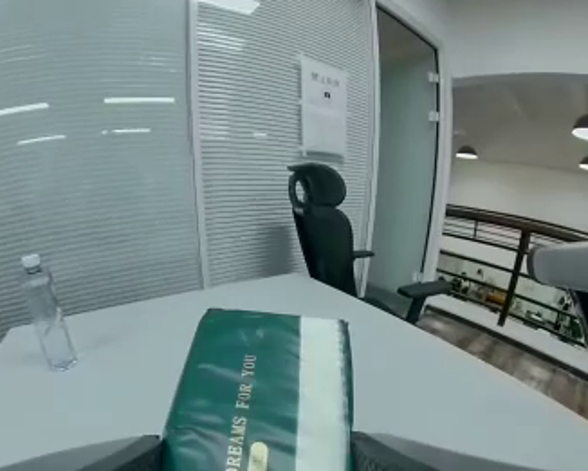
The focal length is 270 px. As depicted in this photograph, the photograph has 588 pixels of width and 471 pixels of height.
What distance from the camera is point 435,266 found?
2417 mm

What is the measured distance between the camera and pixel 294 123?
52.44 inches

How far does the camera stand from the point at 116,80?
0.84 metres

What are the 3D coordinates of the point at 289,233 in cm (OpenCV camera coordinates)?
(-2.2, -1.0, 139.4)

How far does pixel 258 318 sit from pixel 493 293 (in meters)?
3.00

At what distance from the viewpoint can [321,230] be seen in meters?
1.01

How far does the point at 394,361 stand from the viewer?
1.601 feet

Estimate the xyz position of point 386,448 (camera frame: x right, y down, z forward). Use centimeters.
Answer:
(2.9, 5.8, 6.1)

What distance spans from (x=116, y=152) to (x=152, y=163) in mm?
137

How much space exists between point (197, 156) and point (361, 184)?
0.99 m

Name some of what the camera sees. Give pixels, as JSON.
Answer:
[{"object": "water bottle", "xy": [45, 314]}]

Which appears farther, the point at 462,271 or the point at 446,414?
the point at 462,271

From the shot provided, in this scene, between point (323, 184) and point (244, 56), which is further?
point (244, 56)

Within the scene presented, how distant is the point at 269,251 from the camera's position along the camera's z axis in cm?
133.4

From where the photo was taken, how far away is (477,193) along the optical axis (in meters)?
2.89

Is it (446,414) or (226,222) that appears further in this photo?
(226,222)

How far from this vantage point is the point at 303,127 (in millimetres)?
1357

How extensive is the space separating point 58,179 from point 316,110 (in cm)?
117.2
